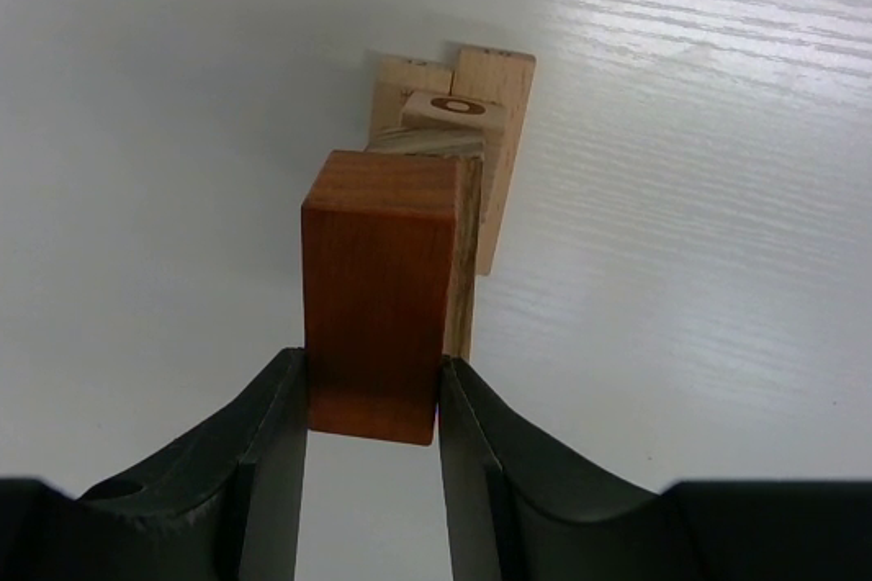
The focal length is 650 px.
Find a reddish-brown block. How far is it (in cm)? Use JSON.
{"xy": [378, 213], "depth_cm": 12.0}
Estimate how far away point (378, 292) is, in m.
0.128
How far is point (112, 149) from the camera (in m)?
0.247
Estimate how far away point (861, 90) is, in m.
0.194
